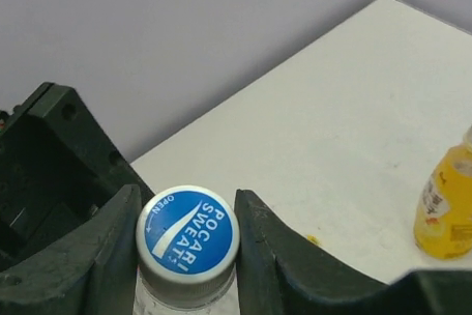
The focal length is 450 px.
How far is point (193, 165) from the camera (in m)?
0.73
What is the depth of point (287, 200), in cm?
64.8
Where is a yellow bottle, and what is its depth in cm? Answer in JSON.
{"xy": [463, 187], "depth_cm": 43.2}
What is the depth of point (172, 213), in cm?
12.7
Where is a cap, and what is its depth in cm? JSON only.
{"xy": [185, 226], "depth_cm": 12.5}
